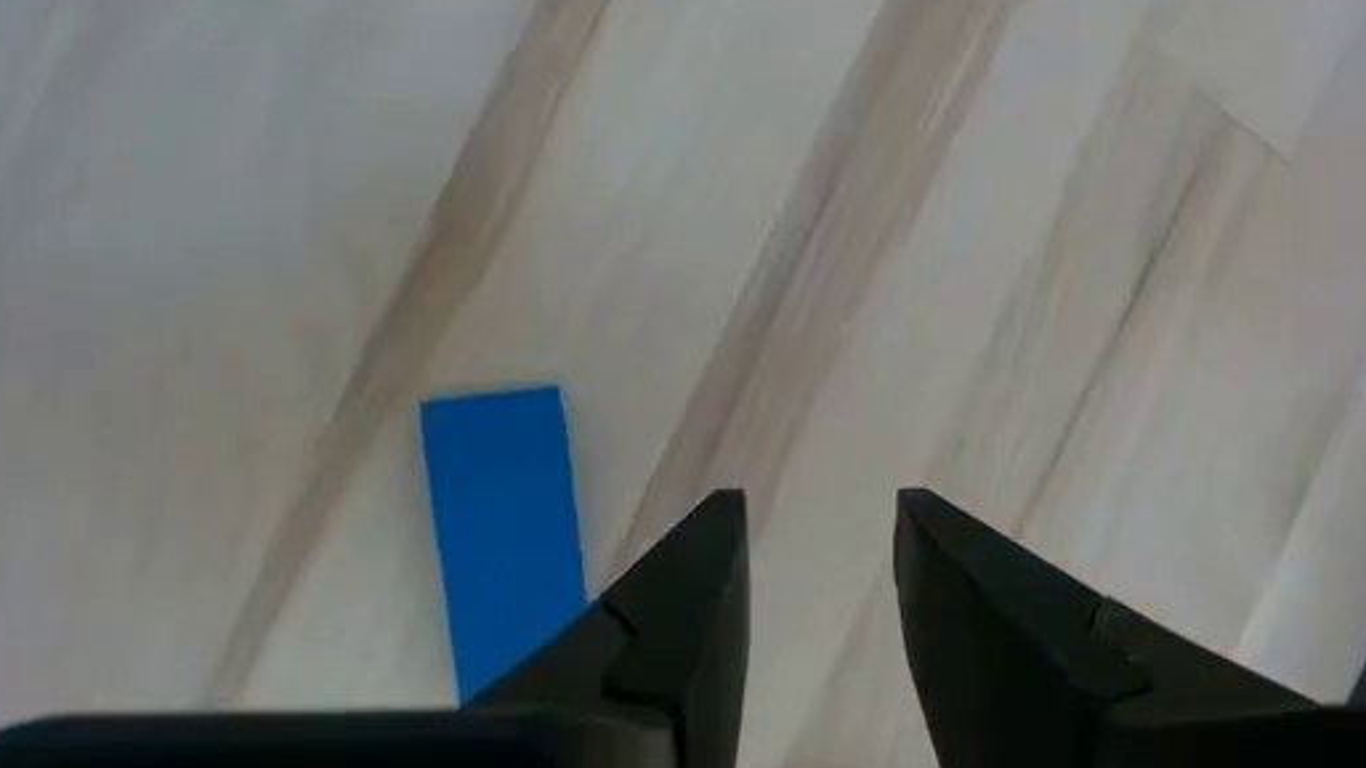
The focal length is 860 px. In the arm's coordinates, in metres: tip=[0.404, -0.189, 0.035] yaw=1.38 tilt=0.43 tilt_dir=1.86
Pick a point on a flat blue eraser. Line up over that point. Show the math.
Flat blue eraser: at (506, 527)
Spot straight below the gripper: (712, 451)
Offset right in the image ≈ -0.034 m
Offset up in the image ≈ -0.008 m
Image right, in the arm's axes = (cos(yaw), sin(yaw)) = (cos(1.38), sin(1.38)) = (0.190, 0.982)
Image up, in the arm's axes = (-sin(yaw), cos(yaw)) = (-0.982, 0.190)
Move = offset right × image right + offset up × image up = -0.034 × (0.190, 0.982) + (-0.008) × (-0.982, 0.190) = (0.001, -0.035) m
Target = tip + move = (0.404, -0.189) + (0.001, -0.035) = (0.405, -0.224) m
Length of the move = √(0.001² + (-0.035)²) = 0.035 m
Lined up already (within 0.02 m)? 0.035 ≥ 0.02, so no
